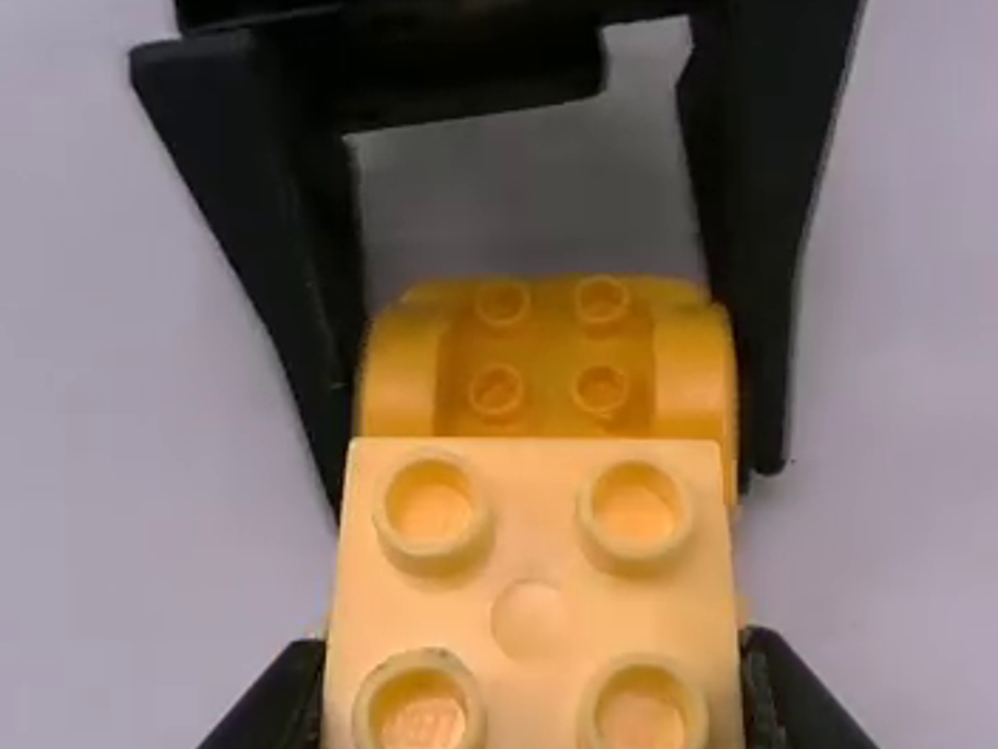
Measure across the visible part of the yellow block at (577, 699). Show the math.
True size ≈ 3.1 cm
Edge pixels: (324, 699), (738, 699)
Size in pixels = 738 − 324 = 414 px
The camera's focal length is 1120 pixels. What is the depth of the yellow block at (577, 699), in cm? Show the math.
Depth = focal length × true size / size in pixels = 1120 × 3.1 / 414 = 8.4 cm
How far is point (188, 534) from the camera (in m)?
0.19
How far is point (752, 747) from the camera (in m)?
0.08
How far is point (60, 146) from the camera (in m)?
0.24
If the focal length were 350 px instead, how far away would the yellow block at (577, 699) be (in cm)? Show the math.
Depth = focal length × true size / size in pixels = 350 × 3.1 / 414 = 2.6 cm
